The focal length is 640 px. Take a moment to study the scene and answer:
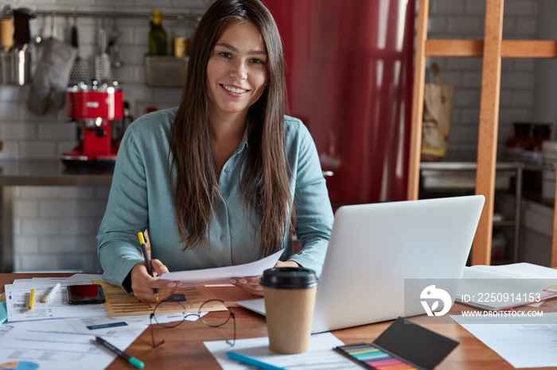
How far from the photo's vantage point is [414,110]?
264cm

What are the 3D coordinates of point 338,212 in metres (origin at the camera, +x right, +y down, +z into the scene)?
(0.10, 0.05, 1.10)

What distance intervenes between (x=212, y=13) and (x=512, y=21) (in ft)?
9.22

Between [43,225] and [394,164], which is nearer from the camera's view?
[394,164]

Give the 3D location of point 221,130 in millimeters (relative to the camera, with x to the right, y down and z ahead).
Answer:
(-158, -152, 1773)

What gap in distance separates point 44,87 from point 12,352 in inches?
107

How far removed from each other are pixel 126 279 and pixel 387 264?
0.59 m

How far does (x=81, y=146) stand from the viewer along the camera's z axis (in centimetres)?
334

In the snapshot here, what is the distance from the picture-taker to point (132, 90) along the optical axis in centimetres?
370

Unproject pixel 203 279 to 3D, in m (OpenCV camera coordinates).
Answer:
(-0.14, 0.18, 1.21)

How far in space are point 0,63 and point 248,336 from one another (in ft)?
9.54

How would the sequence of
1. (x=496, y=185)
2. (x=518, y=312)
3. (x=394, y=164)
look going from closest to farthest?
(x=518, y=312)
(x=394, y=164)
(x=496, y=185)

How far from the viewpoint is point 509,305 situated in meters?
1.40

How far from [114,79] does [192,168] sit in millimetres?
2225

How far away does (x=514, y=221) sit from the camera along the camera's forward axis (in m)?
3.46

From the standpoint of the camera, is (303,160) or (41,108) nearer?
(303,160)

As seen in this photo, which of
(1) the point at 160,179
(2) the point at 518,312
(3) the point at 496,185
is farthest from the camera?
(3) the point at 496,185

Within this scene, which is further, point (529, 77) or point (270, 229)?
point (529, 77)

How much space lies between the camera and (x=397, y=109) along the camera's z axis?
9.51ft

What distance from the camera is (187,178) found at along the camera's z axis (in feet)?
5.41

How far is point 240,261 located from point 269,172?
257mm

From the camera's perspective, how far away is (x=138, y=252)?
1.55 m

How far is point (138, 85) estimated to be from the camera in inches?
145
